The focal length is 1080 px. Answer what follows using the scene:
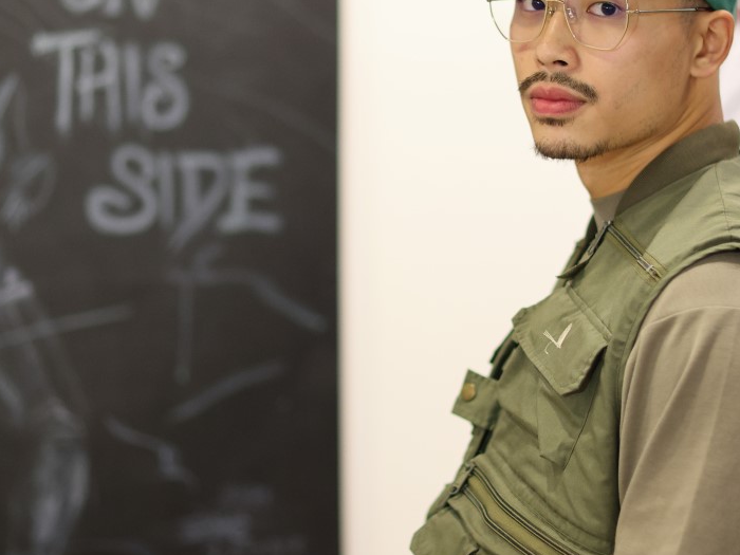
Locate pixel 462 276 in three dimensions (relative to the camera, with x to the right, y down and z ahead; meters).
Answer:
(0.16, 0.00, 1.83)

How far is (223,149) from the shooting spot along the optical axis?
173 centimetres

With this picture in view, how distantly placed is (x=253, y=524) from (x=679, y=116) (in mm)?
1039

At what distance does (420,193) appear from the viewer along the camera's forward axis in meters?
1.81

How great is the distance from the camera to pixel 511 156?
1.82 m

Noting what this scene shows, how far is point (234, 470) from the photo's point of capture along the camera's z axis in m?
1.77

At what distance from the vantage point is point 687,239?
91cm

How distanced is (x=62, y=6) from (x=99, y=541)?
2.75 ft

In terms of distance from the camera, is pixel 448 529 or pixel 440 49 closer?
pixel 448 529

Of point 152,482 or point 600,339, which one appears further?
point 152,482

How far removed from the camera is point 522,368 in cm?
106

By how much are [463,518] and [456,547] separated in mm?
29

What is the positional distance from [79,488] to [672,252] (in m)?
1.14

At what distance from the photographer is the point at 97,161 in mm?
1713

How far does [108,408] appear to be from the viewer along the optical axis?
1.74 meters

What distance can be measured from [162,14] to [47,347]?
0.55m

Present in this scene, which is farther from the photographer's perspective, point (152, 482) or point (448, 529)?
point (152, 482)

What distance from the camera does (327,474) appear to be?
5.84 feet

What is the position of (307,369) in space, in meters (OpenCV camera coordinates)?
(-0.10, 0.15, 1.77)

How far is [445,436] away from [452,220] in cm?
36

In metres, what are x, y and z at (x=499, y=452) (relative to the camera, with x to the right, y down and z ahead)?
(0.13, 0.17, 1.05)
